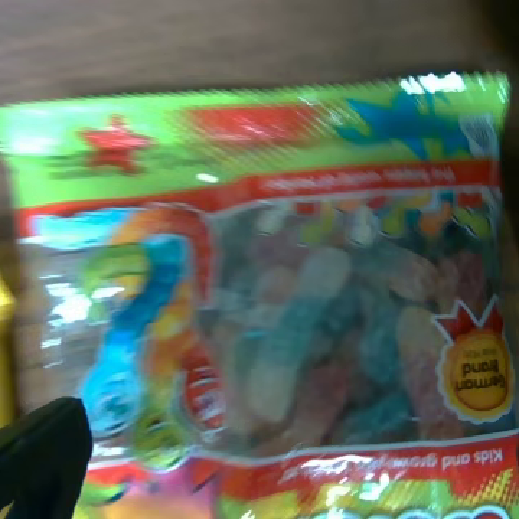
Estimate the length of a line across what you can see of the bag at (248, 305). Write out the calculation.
True size ≈ 14.5 cm
Edge pixels: (37, 316), (494, 294)
Apparent size = √((494 − 37)² + (316 − 294)²) = 458 px
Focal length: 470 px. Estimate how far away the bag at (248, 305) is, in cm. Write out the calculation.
Depth = focal length × true size / apparent size = 470 × 14.5 / 458 = 14.9 cm
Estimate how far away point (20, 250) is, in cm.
15.5
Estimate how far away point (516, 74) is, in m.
0.150
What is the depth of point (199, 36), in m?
0.159
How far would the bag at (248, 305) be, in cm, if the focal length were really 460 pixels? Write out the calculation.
Depth = focal length × true size / apparent size = 460 × 14.5 / 458 = 14.6 cm
